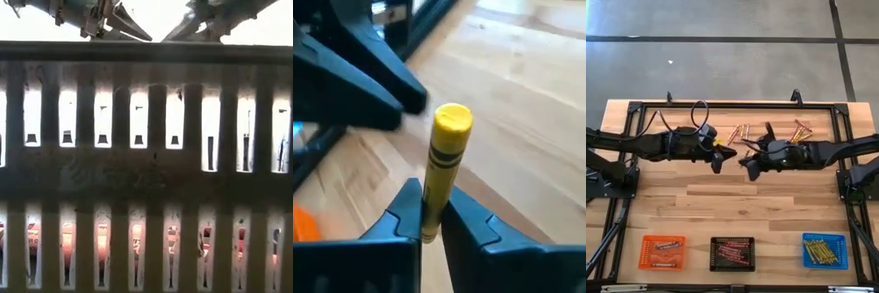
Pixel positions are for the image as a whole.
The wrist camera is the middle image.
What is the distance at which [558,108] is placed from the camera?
0.334m

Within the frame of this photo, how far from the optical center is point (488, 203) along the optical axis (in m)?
0.322

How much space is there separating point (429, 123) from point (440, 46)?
0.585 feet

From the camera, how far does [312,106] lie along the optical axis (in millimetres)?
105

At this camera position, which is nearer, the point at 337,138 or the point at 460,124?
the point at 460,124

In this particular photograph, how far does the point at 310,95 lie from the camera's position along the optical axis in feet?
0.334

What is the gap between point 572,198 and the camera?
0.281m

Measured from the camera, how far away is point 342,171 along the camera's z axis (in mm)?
495

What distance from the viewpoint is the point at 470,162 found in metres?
0.362

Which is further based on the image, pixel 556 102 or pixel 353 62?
pixel 556 102

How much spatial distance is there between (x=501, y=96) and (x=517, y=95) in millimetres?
22

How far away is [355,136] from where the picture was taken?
0.526m

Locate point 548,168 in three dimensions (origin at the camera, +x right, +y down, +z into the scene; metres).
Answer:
(0.121, 0.025, 0.307)

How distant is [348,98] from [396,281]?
0.247ft

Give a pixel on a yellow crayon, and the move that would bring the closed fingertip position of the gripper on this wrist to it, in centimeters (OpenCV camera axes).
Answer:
[441,162], offset (0.2, -1.4, -4.0)

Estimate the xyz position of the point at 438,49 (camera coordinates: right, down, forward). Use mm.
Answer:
(-3, -187, 514)

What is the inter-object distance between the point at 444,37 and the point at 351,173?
1.055 ft

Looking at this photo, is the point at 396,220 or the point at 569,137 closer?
the point at 396,220
